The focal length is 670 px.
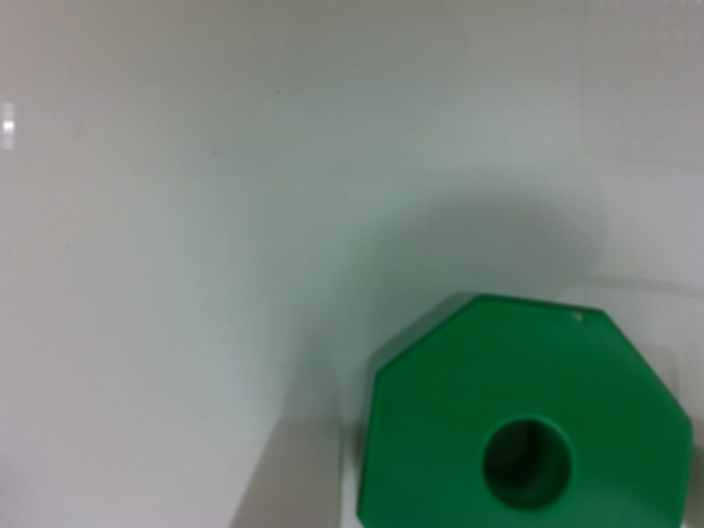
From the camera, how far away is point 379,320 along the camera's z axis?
0.151m

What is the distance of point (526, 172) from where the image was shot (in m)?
0.151

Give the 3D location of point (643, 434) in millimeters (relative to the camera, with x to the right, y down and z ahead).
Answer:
(51, 30, 120)

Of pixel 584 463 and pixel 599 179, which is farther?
pixel 599 179

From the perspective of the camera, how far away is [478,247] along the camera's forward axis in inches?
5.94

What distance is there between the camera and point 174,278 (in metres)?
0.151

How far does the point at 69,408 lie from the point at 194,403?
0.027 meters

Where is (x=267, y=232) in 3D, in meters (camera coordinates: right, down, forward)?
(-0.019, -0.007, 0.151)

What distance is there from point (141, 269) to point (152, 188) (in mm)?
18

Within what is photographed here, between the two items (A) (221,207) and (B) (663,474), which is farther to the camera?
(A) (221,207)

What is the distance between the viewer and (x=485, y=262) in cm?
15.1

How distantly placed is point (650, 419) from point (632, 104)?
0.071 metres

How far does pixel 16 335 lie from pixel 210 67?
73 mm

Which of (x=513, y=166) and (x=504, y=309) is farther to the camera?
(x=513, y=166)

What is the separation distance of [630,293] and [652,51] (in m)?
0.054

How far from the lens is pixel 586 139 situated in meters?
0.152

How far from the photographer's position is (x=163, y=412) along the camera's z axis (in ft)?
0.492

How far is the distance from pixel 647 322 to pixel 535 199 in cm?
3.7

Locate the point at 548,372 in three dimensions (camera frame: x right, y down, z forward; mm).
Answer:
(34, 19, 120)

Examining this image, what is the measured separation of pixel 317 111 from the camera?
5.95 inches

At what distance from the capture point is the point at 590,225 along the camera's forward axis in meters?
0.151
